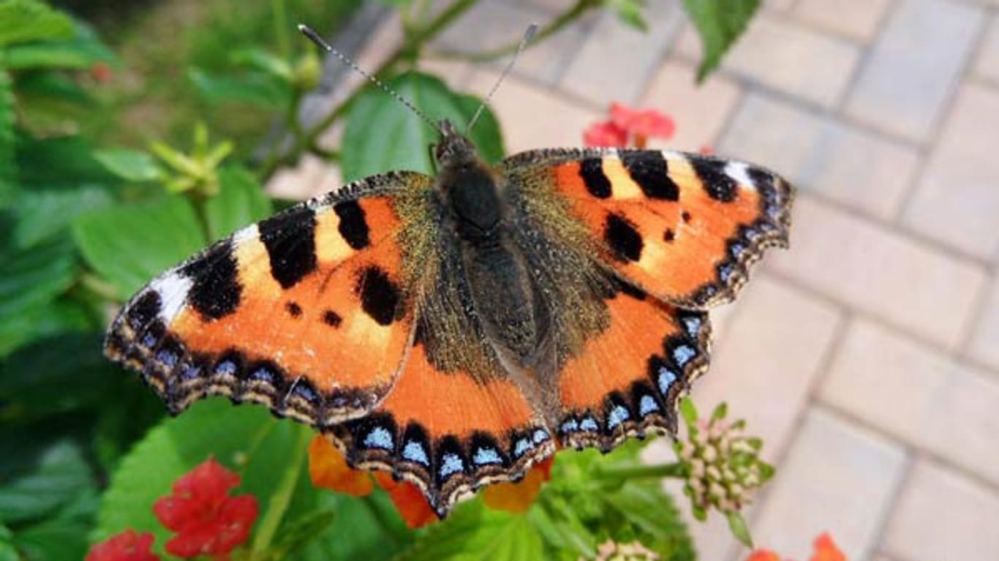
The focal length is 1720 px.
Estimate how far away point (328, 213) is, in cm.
11.9
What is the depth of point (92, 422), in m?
0.159
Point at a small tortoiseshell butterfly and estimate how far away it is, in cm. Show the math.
Pixel: (464, 306)
Endpoints: (110, 356), (784, 241)
Apparent size = √((784 − 110)² + (356 − 241)²) = 684 px
True size ≈ 4.9 cm
Distance = focal length × true size ÷ apparent size = 1720 × 4.9 ÷ 684 = 12.3 cm
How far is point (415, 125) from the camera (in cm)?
14.5
